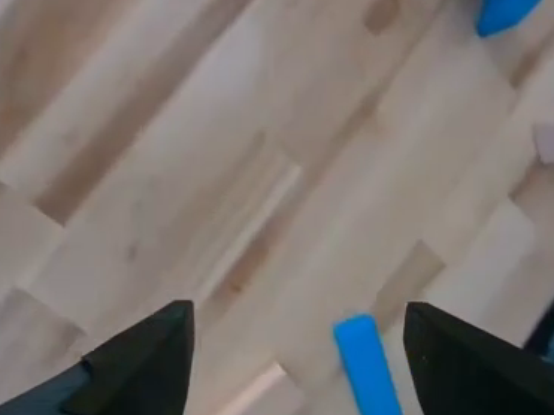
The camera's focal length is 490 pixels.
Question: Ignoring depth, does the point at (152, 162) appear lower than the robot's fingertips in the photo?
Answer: No.

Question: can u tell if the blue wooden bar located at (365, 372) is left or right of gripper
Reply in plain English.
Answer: The side of the gripper that the blue wooden bar located at (365, 372) is on is the right.

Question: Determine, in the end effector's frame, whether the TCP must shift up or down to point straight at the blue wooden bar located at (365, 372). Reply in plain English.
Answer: In the end effector's frame, pointing straight at the blue wooden bar located at (365, 372) requires the gripper to move down.

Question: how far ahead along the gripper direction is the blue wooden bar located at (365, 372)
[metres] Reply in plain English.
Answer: The fingertips would draw level with the blue wooden bar located at (365, 372) after a forward move of 0.172 metres.

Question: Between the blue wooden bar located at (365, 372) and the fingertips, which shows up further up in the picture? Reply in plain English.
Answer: In the picture, the fingertips appear further up.

